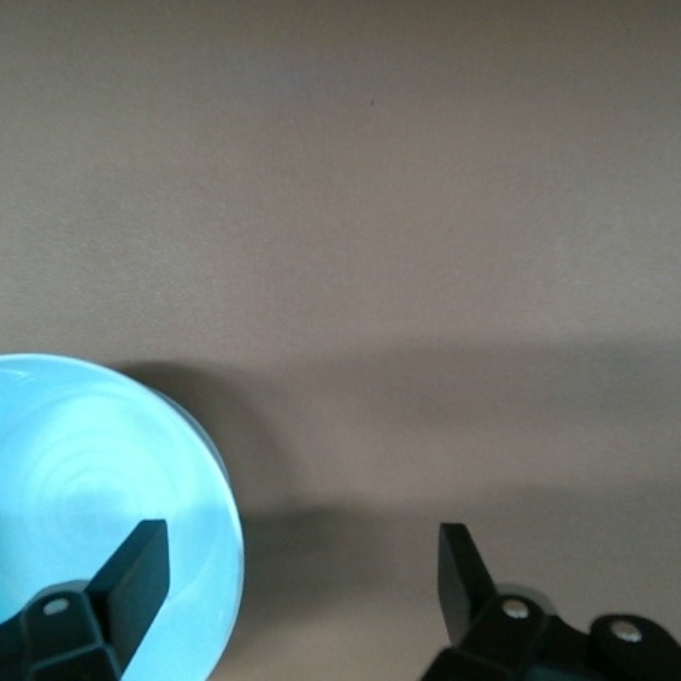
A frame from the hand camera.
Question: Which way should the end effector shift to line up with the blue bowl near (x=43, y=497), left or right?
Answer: Left

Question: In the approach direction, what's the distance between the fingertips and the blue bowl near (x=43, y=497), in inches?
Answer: About 1 inch

